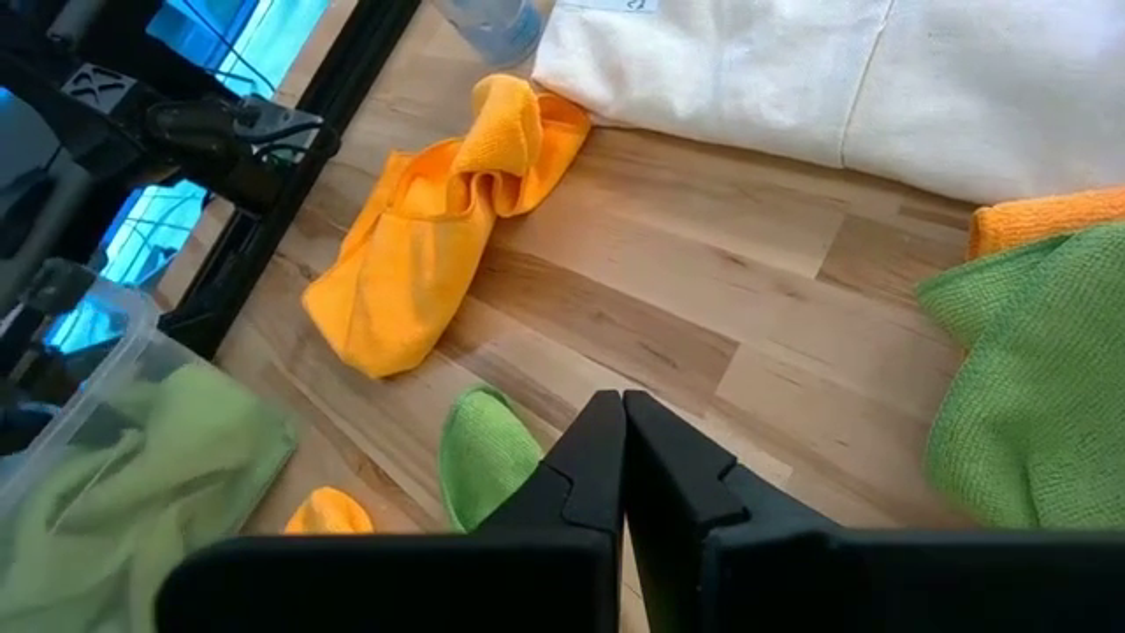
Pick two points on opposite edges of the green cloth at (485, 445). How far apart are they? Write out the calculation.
Physical size ≈ 5.9 cm
Endpoints: (441, 490), (514, 417)
Size in the image = √((514 − 441)² + (490 − 417)²) = 103 px
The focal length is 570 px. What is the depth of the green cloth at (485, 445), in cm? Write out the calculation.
Depth = focal length × physical size ÷ size in the image = 570 × 5.9 ÷ 103 = 32.7 cm
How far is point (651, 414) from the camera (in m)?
0.094
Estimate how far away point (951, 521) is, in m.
0.227
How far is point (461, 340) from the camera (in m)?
0.392
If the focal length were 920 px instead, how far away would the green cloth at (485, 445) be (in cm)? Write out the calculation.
Depth = focal length × physical size ÷ size in the image = 920 × 5.9 ÷ 103 = 52.7 cm
